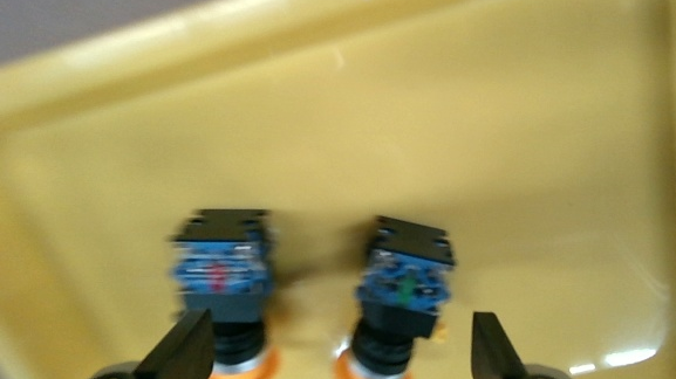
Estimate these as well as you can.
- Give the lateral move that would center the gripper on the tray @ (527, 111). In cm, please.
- My estimate is 7.2 cm right.
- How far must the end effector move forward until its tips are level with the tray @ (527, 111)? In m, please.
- The tray @ (527, 111) is 0.029 m ahead.
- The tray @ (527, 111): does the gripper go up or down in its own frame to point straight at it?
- Shift up.
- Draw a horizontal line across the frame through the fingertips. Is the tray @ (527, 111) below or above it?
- In the frame, the tray @ (527, 111) is above the fingertips.
